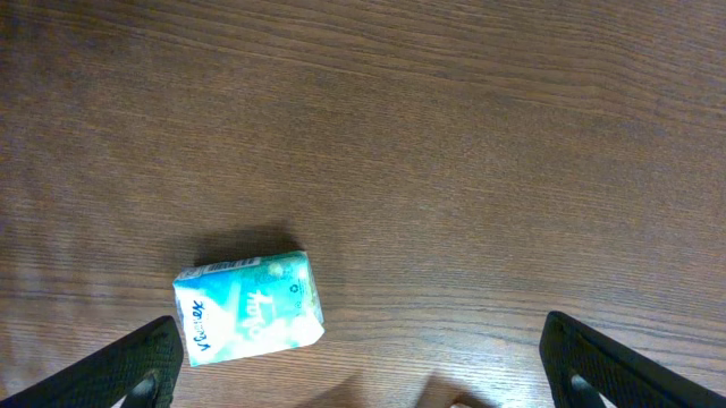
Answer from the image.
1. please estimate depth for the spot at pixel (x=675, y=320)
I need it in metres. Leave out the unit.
0.258
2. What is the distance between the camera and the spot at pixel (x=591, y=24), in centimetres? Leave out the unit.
23.7
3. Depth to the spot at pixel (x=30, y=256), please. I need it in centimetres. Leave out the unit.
21.6
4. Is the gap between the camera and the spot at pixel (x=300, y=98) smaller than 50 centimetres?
Yes
